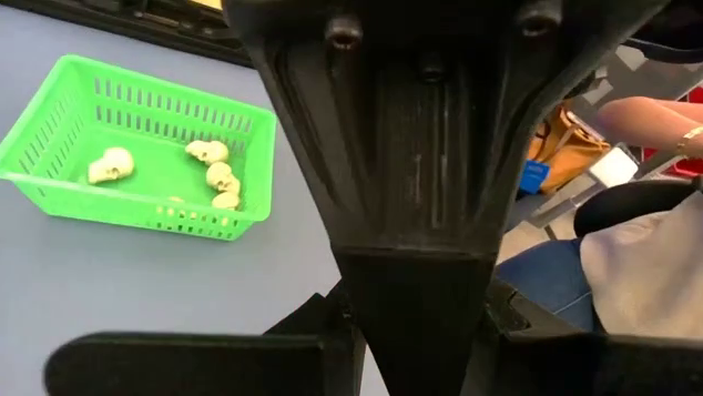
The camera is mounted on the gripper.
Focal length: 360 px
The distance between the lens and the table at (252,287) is 27.5 cm.
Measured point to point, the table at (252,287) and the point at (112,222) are 10.8 cm apart.
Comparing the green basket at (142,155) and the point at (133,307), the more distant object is the green basket at (142,155).
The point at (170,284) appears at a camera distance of 25.0 cm.
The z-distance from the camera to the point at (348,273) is 6.5 cm.
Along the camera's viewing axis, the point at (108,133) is 29.3 cm out.
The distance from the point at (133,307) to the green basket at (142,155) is 12.8 cm.
